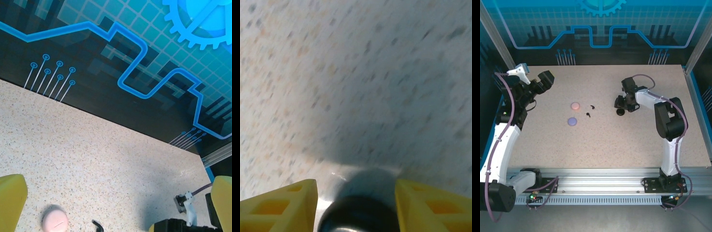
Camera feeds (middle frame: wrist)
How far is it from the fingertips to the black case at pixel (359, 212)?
Around 13 millimetres, I'd say.
